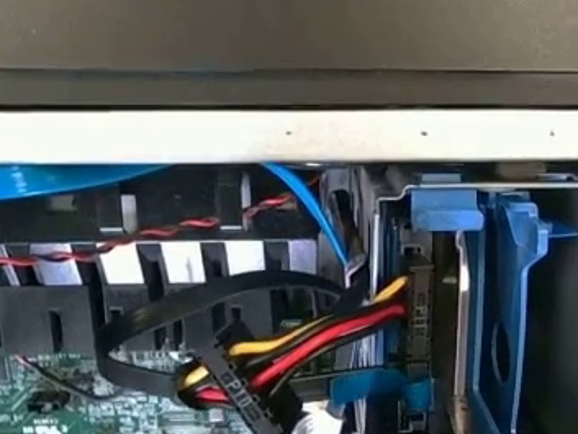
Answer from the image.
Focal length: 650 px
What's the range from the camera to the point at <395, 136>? about 14 centimeters
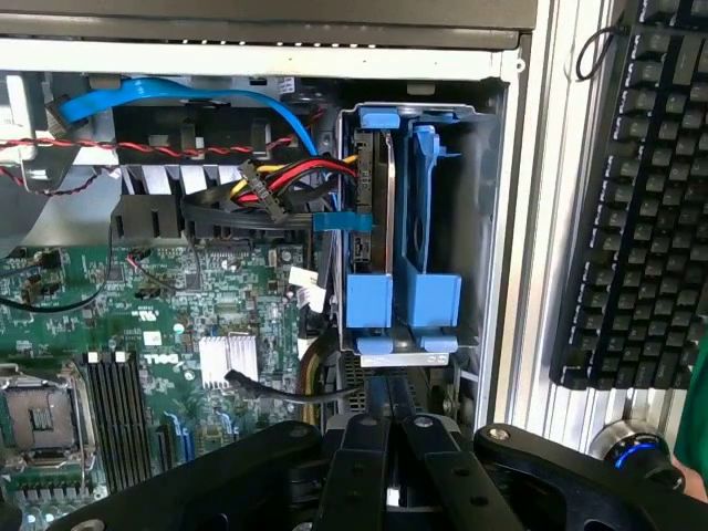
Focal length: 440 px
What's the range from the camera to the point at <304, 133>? about 23 centimeters
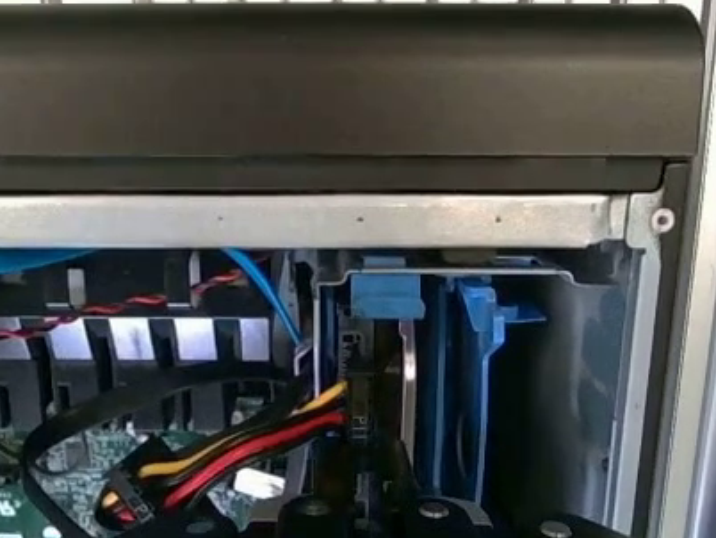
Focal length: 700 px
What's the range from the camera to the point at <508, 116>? about 14 centimeters
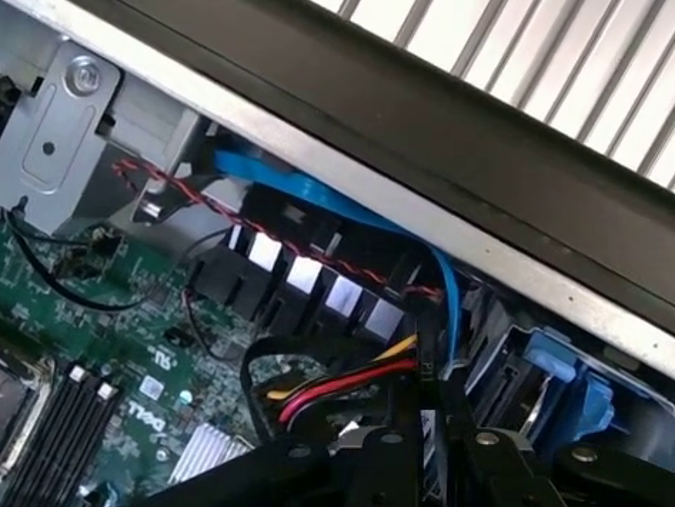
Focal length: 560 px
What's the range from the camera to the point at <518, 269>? about 16 centimeters
